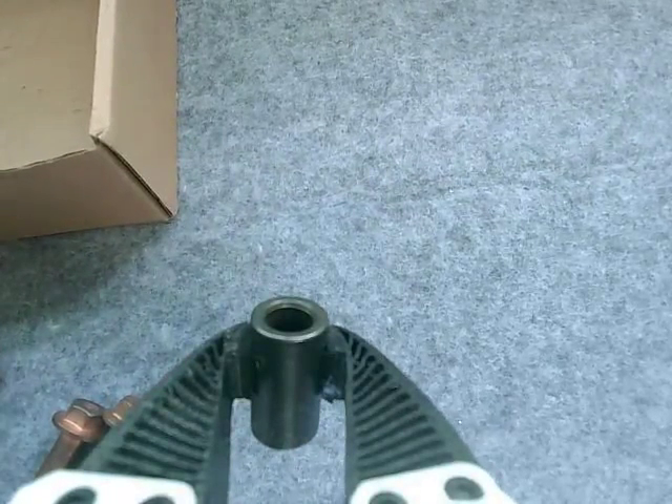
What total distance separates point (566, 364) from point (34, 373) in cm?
20.9

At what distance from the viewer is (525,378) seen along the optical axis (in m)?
0.181

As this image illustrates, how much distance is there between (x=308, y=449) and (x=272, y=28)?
0.654 feet

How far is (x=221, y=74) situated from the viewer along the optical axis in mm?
237

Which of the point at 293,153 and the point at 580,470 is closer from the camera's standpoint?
the point at 580,470

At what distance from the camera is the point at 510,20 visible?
0.239 meters

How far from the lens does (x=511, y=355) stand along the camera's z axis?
184 mm

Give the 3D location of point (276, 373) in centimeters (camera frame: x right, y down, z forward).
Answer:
(-1.2, 3.0, 11.1)

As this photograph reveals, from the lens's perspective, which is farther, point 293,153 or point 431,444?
point 293,153

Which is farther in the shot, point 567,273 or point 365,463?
point 567,273

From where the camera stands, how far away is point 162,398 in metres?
0.092

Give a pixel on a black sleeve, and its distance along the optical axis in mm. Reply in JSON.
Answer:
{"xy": [286, 397], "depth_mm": 113}

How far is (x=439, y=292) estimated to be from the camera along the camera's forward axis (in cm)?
19.4

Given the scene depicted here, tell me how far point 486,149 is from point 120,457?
18.9cm

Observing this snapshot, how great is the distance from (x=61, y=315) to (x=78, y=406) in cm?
4.3

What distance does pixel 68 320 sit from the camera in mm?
199

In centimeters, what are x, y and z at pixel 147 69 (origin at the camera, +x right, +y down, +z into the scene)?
(-7.2, -7.0, 19.2)

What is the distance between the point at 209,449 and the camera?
0.272 feet
